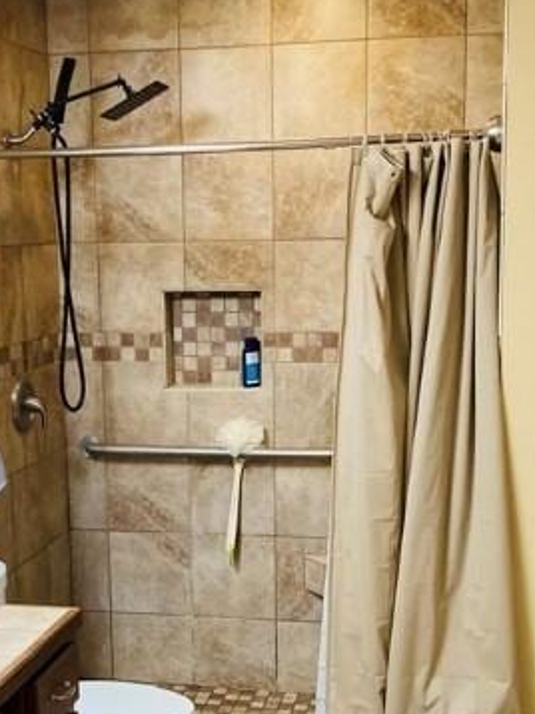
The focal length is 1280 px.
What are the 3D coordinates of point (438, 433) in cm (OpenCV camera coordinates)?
(43, 19, 322)

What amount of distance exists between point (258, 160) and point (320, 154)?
195 mm

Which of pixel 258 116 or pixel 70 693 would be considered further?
pixel 258 116

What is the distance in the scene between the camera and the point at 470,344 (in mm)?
3233

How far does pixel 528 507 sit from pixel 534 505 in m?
0.02

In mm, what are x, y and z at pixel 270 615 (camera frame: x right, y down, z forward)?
(11, 865, 4229)

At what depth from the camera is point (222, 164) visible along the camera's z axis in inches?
162

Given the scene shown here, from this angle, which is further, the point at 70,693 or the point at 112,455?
the point at 112,455

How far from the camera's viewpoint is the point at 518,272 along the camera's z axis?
124 inches

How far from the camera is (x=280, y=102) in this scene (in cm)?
407

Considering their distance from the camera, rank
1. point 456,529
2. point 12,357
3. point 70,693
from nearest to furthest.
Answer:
point 70,693 < point 456,529 < point 12,357

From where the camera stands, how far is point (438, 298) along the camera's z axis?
3226 millimetres

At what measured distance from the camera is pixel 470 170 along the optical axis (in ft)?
10.6

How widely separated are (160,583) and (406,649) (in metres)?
1.32

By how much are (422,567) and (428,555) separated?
0.03 m

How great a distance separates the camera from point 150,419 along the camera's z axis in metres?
4.27

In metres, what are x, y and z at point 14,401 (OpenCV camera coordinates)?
(-0.76, 0.14, 3.85)

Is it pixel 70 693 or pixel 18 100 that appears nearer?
pixel 70 693

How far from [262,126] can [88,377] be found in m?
1.00

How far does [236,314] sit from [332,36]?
0.90 metres

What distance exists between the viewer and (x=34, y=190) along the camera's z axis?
13.3 feet

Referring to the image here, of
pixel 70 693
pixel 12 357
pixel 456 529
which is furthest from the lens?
pixel 12 357

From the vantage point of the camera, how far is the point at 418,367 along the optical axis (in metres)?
3.26
